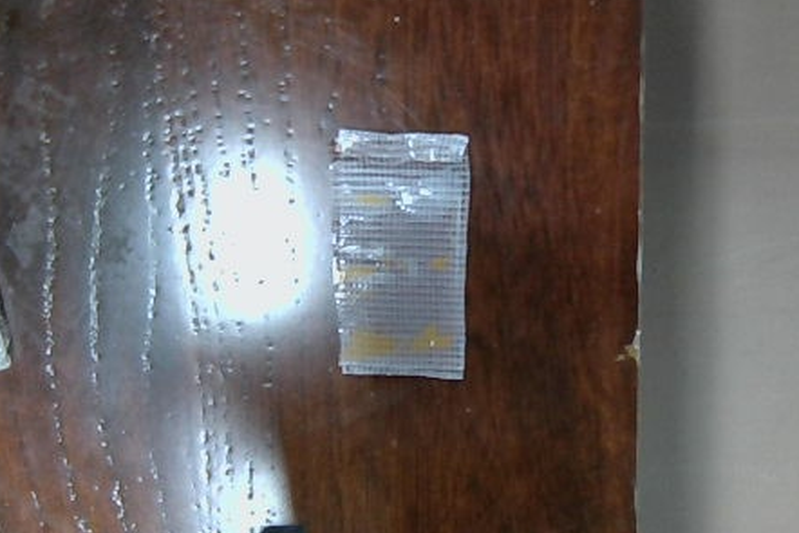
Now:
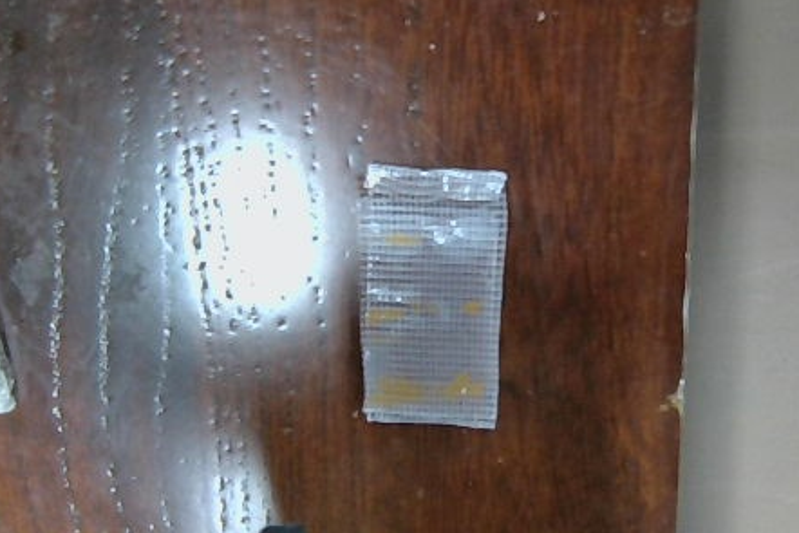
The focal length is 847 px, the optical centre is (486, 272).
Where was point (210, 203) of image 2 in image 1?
[192, 169]
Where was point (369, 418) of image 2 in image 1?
[344, 371]
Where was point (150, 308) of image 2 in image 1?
[138, 268]
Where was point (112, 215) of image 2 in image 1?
[102, 182]
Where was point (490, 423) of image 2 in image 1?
[458, 374]
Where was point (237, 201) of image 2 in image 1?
[218, 167]
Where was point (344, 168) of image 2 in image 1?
[317, 134]
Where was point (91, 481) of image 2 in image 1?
[82, 436]
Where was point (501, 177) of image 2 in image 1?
[463, 140]
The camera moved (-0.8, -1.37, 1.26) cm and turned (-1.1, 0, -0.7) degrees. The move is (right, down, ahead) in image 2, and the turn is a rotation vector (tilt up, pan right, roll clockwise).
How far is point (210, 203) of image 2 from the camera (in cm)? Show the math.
In image 1: (192, 169)
Lens distortion: small
Corrected for the turn = (192, 169) rotated by (1.1, 0, 0.7) degrees = (193, 149)
Disparity in y = 149 - 203 = -54 px
Pixels from centre = 149 - 272 = -123 px
Depth = (focal length * move down - pixels from centre * move ahead) / disparity = (847 * (-1.37) - (-123) * 1.26) / (-54) = (-1160.39 - (-154.98)) / (-54) = -1005.41 / (-54) = 18.6 cm
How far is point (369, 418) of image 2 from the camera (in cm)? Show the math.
In image 1: (344, 371)
Lens distortion: small
Corrected for the turn = (344, 371) rotated by (1.1, 0, 0.7) degrees = (343, 353)
Disparity in y = 353 - 418 = -65 px
Pixels from centre = 353 - 272 = 81 px
Depth = (focal length * move down - pixels from centre * move ahead) / disparity = (847 * (-1.37) - 81 * 1.26) / (-65) = (-1160.39 - 102.06) / (-65) = -1262.45 / (-65) = 19.4 cm
